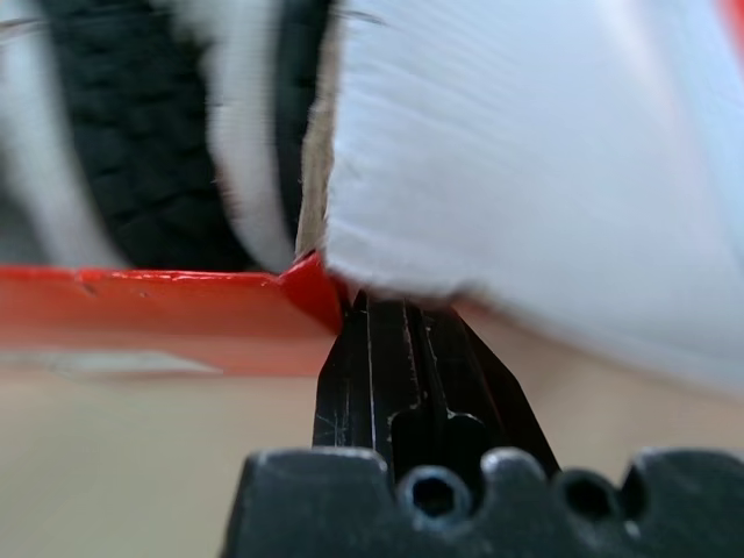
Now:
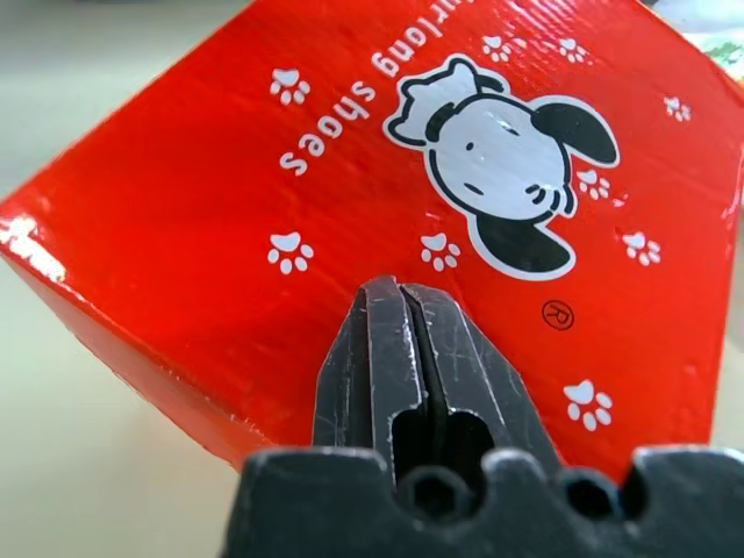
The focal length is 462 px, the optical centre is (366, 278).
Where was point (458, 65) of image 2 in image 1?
out of view
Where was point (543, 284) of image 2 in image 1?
out of view
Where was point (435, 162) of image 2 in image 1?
out of view
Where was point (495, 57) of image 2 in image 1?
out of view
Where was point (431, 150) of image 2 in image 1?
out of view
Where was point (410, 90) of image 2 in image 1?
out of view
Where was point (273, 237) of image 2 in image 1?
out of view
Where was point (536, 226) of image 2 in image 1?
out of view
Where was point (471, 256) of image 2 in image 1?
out of view
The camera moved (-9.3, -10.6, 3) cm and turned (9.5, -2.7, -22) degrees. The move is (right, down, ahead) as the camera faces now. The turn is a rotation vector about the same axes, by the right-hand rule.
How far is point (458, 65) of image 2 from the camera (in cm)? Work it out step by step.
Match in image 1: out of view, so can't triangulate
Depth by eye ≈ 15.4 cm
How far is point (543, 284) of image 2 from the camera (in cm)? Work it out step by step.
Match in image 1: out of view, so can't triangulate
Depth by eye ≈ 12.6 cm
